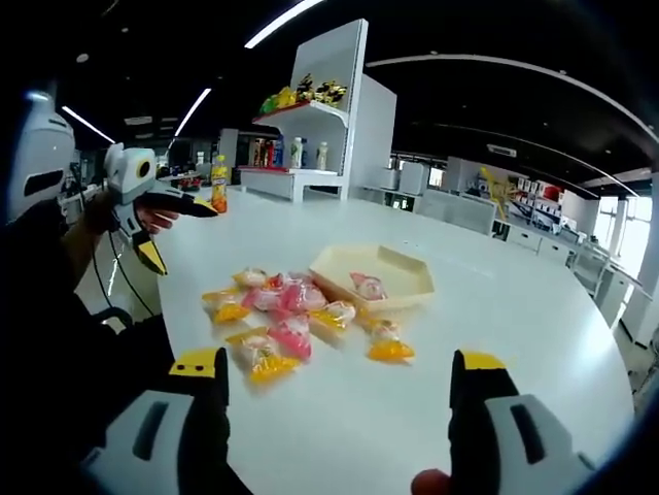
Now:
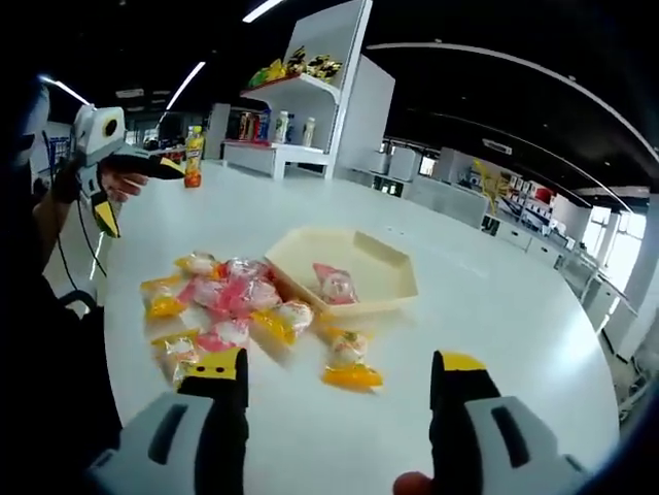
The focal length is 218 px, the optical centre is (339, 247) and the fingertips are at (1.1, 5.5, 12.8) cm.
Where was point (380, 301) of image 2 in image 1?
[405, 297]
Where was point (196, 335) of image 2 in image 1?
[265, 330]
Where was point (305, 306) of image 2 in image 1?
[349, 304]
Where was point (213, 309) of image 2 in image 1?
[277, 310]
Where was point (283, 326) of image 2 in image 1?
[334, 318]
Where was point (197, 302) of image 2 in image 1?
[257, 307]
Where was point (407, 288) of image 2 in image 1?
[425, 287]
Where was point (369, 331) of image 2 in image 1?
[399, 321]
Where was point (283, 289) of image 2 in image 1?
[328, 293]
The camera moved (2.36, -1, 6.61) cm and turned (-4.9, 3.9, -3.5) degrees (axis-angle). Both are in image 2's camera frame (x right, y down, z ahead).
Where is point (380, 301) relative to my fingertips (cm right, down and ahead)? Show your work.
In image 1: (405, 297)
Lens distortion: too large to triangulate
Depth by eye ~ 21.8 cm
Right of the camera ~ 4.3 cm
Down from the camera ~ 5.6 cm
Offset = (right, down, depth) - fingertips = (4.3, 5.6, 21.8) - (1.1, 5.5, 12.8) = (3.2, 0.1, 9.0) cm
If I closed now, would that point be between the fingertips? no
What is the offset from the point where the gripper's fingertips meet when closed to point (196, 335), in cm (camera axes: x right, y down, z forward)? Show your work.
In image 1: (265, 330)
Lens distortion: too large to triangulate
Depth by eye ~ 14.6 cm
Right of the camera ~ -12.3 cm
Down from the camera ~ 7.6 cm
Offset = (right, down, depth) - fingertips = (-12.3, 7.6, 14.6) - (1.1, 5.5, 12.8) = (-13.4, 2.1, 1.8) cm
If I closed now, would that point be between the fingertips? no
